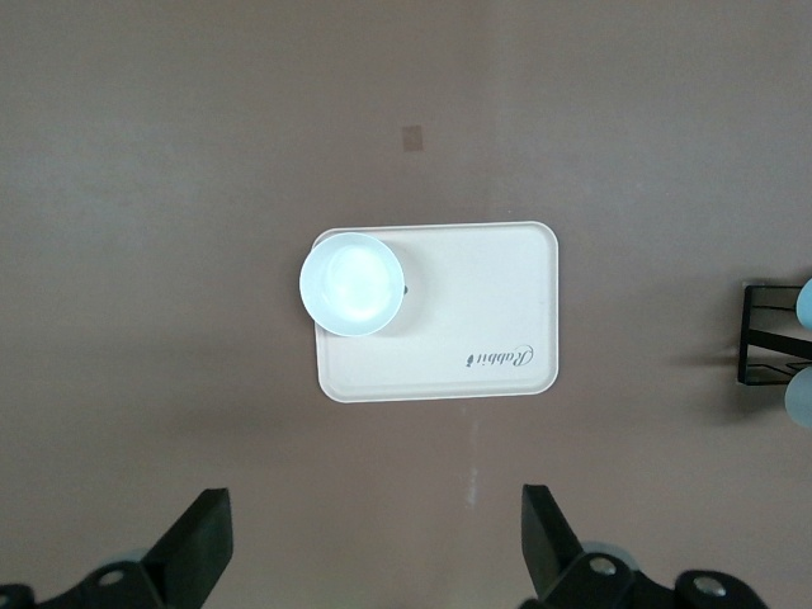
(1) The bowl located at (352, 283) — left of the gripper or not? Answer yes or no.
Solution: yes
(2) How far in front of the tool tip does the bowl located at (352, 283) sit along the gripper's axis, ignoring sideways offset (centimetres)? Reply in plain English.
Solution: The approach-axis offset between the TCP and the bowl located at (352, 283) is 43.9cm.
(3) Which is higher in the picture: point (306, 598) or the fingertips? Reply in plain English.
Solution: The fingertips are higher in the picture.
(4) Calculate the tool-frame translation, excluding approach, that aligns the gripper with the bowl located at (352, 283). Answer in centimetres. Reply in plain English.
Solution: Aligning the claw with the bowl located at (352, 283) in gripper coordinates takes 6.1cm to the left and 5.6cm up.
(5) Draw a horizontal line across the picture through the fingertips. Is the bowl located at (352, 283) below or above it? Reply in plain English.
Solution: In the picture, the bowl located at (352, 283) is above the fingertips.
